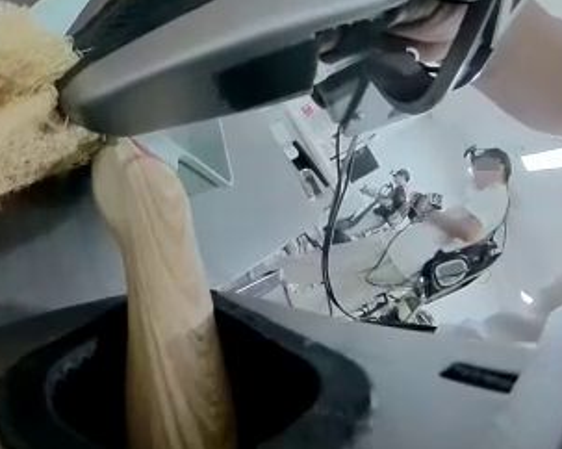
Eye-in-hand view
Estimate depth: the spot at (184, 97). I'd estimate 8.0 cm.
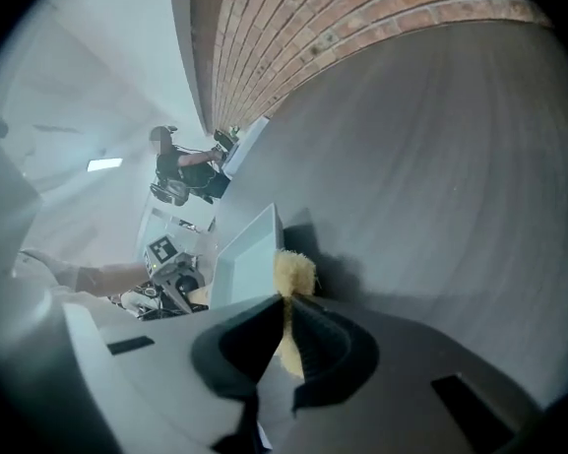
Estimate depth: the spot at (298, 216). I'd estimate 20.8 cm.
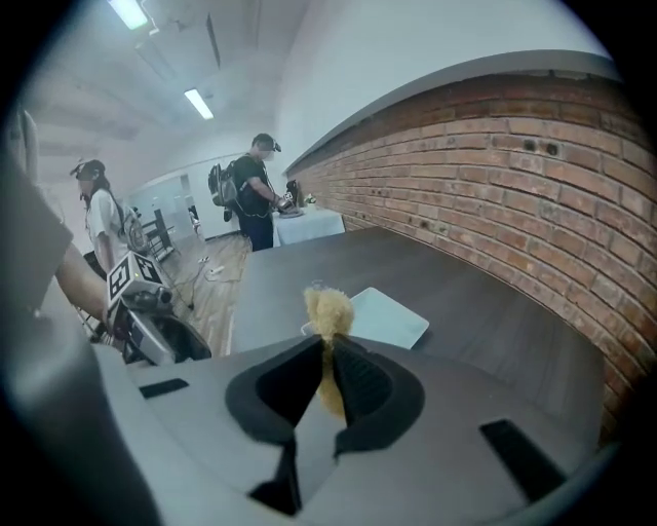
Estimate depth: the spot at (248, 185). I'd estimate 111.4 cm.
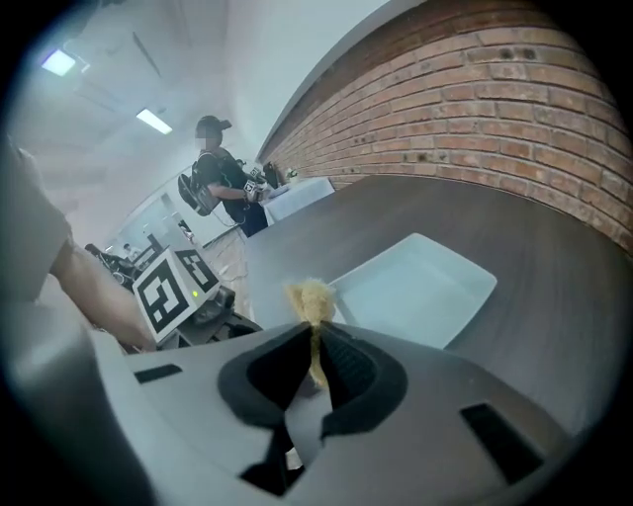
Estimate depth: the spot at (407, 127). I'd estimate 47.0 cm.
